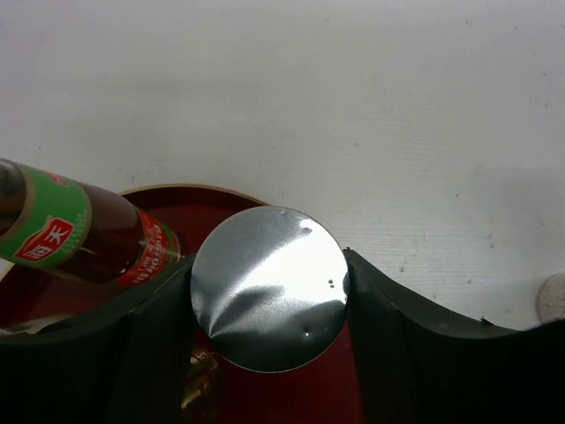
### how far between the spot at x=371, y=213 and the spot at x=379, y=124
Measure in m. Leave out the unit.
0.081

### How far does the camera sit from the spot at x=291, y=397 in m? Leave out the unit.
0.251

### How distant is the spot at x=379, y=174 from the spot at x=291, y=397 in m? Leave out the unit.
0.187

### How far does the camera sit from the spot at x=379, y=124 in m? Leave out the unit.
0.304

### Give me the depth of the spot at x=379, y=174. Measure in m. Leave out the unit.
0.293

